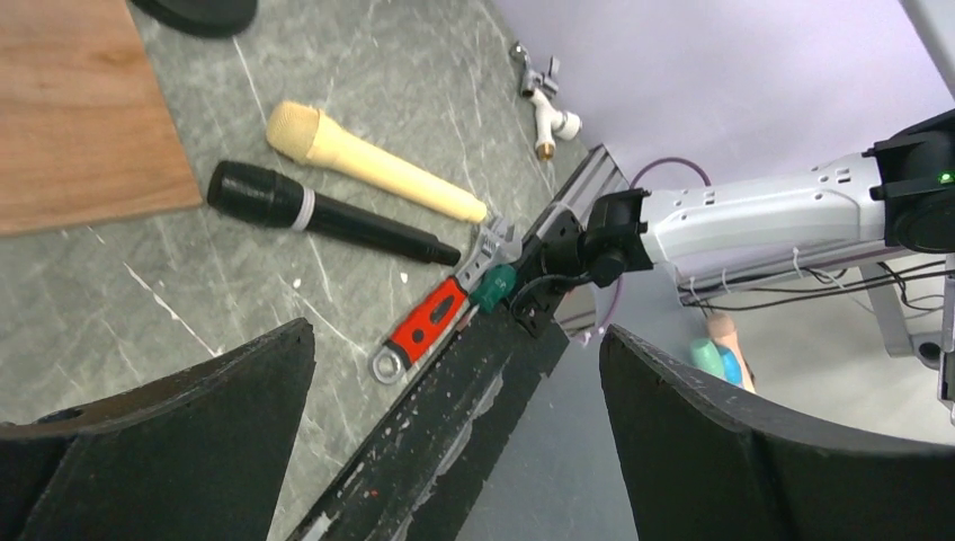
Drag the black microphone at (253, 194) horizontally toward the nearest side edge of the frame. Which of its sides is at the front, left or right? left
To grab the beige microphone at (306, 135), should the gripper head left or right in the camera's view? left
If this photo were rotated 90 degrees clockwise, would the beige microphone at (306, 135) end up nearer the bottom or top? top
